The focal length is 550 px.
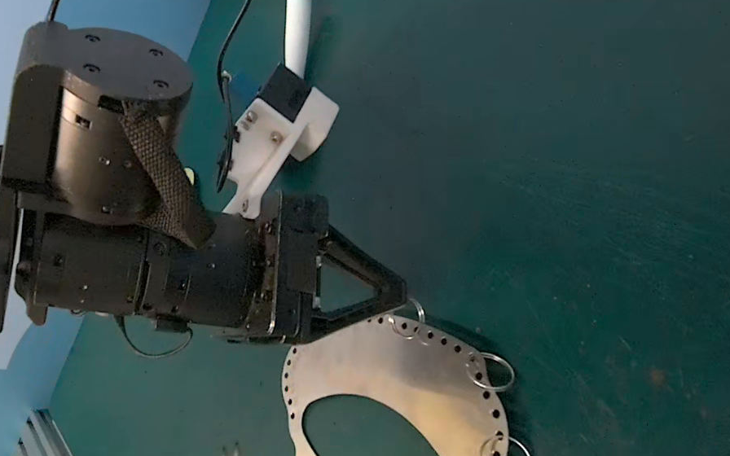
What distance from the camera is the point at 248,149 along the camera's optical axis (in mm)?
324

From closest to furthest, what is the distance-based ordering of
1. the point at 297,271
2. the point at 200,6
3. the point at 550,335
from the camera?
the point at 297,271 < the point at 550,335 < the point at 200,6

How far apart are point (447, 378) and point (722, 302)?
0.410 feet

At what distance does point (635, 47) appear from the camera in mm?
339

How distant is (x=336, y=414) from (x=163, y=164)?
223 mm

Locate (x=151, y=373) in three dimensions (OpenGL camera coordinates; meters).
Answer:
(-0.223, -0.142, -0.539)

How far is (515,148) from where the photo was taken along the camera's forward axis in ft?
1.187

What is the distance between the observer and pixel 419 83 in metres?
0.436

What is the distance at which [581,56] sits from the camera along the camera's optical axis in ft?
1.171

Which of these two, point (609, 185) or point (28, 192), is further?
point (609, 185)

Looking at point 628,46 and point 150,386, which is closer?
point 628,46

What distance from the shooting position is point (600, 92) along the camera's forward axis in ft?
1.117

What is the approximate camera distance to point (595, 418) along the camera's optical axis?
0.283m

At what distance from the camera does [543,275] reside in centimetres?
32.2

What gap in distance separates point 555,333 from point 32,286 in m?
0.251

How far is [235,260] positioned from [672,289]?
192mm

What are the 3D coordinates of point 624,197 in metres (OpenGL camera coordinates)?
(0.119, 0.014, -0.312)

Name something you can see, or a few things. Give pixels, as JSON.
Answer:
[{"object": "keyring", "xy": [414, 313]}]
